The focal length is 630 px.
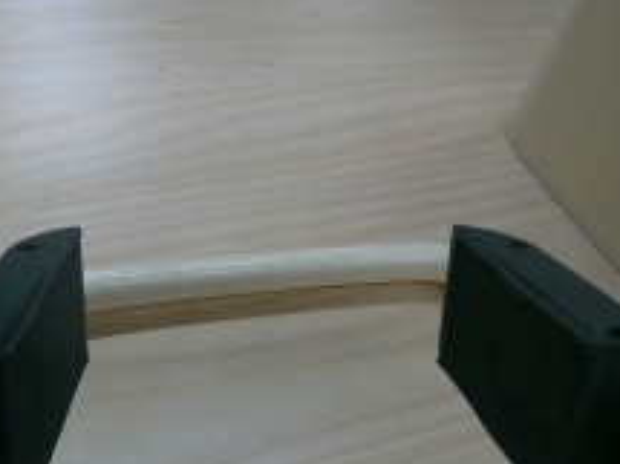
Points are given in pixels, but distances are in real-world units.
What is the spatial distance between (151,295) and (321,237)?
0.06m

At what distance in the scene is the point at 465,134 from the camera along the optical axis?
0.27 m

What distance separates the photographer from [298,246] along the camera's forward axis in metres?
0.21

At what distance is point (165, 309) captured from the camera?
0.18 meters

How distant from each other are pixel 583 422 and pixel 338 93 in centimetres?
21.2

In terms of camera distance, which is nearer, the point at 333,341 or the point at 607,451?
the point at 607,451

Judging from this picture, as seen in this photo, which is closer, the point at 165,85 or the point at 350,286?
the point at 350,286

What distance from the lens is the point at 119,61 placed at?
9.91 inches

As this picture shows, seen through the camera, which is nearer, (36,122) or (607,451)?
(607,451)

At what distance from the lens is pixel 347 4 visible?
0.33 metres

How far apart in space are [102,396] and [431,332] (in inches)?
3.85

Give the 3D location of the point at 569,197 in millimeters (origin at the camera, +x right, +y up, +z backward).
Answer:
(94, 13, -247)

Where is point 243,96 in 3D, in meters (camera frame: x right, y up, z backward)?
(-0.028, 0.055, -0.254)

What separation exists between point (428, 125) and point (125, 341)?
0.16 m

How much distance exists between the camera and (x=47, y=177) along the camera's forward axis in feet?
0.66

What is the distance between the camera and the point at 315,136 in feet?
0.81

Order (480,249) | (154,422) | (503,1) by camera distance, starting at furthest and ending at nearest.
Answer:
1. (503,1)
2. (154,422)
3. (480,249)

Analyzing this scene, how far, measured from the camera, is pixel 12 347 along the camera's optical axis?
0.07 metres

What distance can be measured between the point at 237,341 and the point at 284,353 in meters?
0.01

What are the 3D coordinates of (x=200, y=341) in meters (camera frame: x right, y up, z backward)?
(-0.031, -0.031, -0.173)

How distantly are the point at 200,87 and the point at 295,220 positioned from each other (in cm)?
7.8

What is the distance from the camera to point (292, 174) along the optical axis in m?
0.23

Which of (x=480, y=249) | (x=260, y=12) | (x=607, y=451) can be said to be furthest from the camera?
(x=260, y=12)
